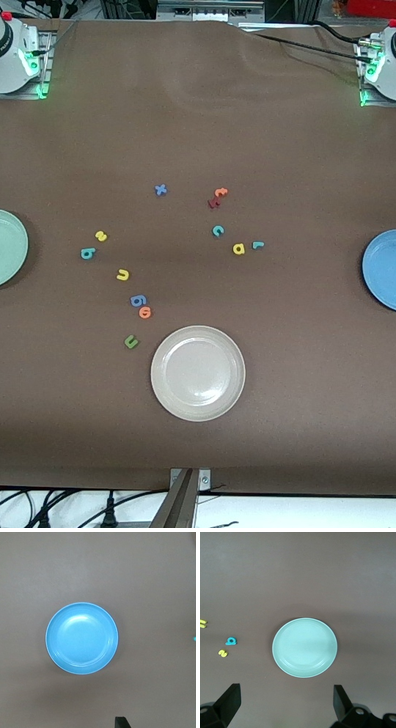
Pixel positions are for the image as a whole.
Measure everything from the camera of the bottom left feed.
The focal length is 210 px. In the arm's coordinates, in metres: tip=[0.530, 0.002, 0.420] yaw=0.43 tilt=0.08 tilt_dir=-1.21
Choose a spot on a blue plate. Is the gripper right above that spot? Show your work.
Blue plate: at (82, 638)
Where the gripper would land: (64, 640)
Error right in the image ≈ 0.049 m
Error up in the image ≈ 0.003 m
Image right, in the arm's axes = (cos(yaw), sin(yaw)) = (cos(0.43), sin(0.43)) = (0.909, 0.417)
Image up, in the arm's axes = (-sin(yaw), cos(yaw)) = (-0.417, 0.909)
Move = error right * image right + error up * image up = 0.049 * (0.909, 0.417) + 0.003 * (-0.417, 0.909) = (0.043, 0.023) m
New position = tip + move = (0.530, 0.002) + (0.043, 0.023) = (0.573, 0.025) m
Distance to move = sqrt(0.043^2 + 0.023^2) = 0.049 m
Lined up (within 0.02 m)? 0.049 >= 0.02, so no
